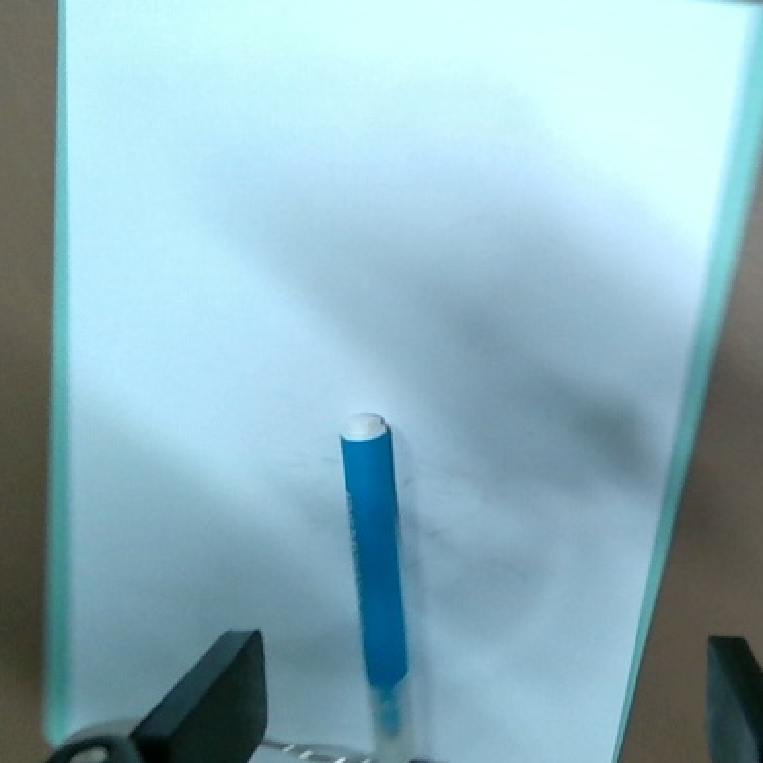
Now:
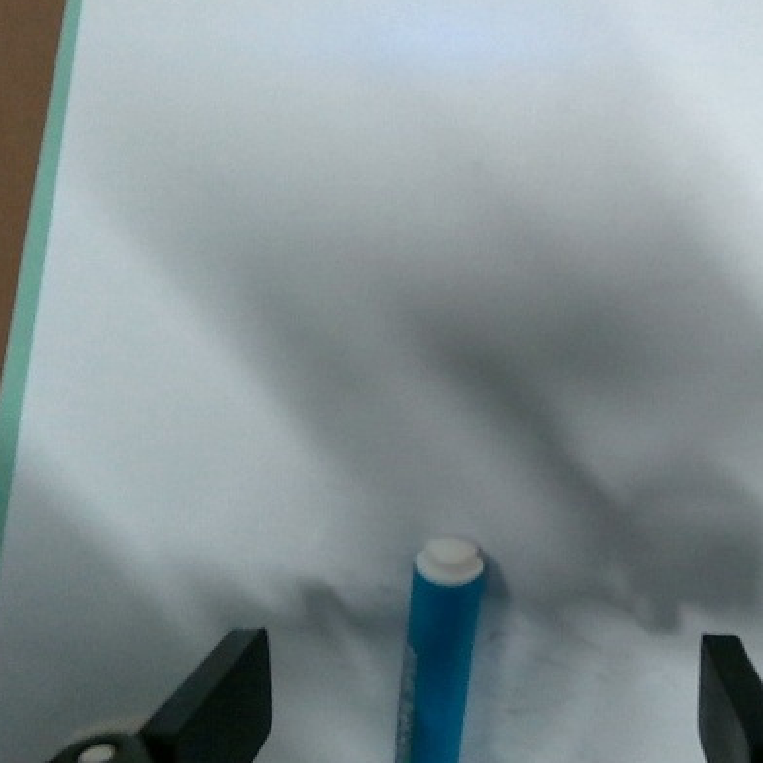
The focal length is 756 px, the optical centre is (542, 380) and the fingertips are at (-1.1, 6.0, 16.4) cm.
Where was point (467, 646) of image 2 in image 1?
[391, 490]
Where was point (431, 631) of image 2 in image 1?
[361, 478]
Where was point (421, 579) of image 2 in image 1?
[347, 442]
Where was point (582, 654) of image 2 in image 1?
[469, 484]
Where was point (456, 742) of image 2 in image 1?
[395, 568]
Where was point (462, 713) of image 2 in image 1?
[395, 543]
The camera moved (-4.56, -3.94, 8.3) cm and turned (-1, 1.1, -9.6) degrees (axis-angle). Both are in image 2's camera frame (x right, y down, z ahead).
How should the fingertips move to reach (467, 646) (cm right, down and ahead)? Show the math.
In image 1: (391, 490)
Lens distortion: small
With the camera's turn undone = (391, 490) rotated by (1, -1.1, 9.6) degrees = (361, 449)
Parallax in y = 449 - 646 = -197 px
Pixels from centre = 449 - 380 = 69 px
Depth = (focal length × move down - pixels from centre × move ahead) / parallax = (756 × (-3.94) - 69 × 8.3) / (-197) = (-2978.64 - 572.7) / (-197) = -3551.34 / (-197) = 18.0 cm
Right of the camera = (x - centre x) × depth / focal length = (467 - 542) × 18.0 / 756 = -1.8 cm
Down from the camera = (y - centre y) × depth / focal length = (646 - 380) × 18.0 / 756 = 6.3 cm
From the fingertips = (right, down, depth) - fingertips = (-1.8, 6.3, 18.0) - (-1.1, 6.0, 16.4) = (-0.7, 0.3, 1.6) cm
Between the fingers? no
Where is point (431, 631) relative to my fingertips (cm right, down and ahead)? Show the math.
In image 1: (361, 478)
Lens distortion: small
With the camera's turn undone = (361, 478) rotated by (1, -1.1, 9.6) degrees = (333, 432)
Parallax in y = 432 - 631 = -199 px
Pixels from centre = 432 - 380 = 52 px
Depth = (focal length × move down - pixels from centre × move ahead) / parallax = (756 × (-3.94) - 52 × 8.3) / (-199) = (-2978.64 - 431.6) / (-199) = -3410.24 / (-199) = 17.1 cm
Right of the camera = (x - centre x) × depth / focal length = (431 - 542) × 17.1 / 756 = -2.5 cm
Down from the camera = (y - centre y) × depth / focal length = (631 - 380) × 17.1 / 756 = 5.7 cm
From the fingertips = (right, down, depth) - fingertips = (-2.5, 5.7, 17.1) - (-1.1, 6.0, 16.4) = (-1.4, -0.3, 0.7) cm
Between the fingers? maybe
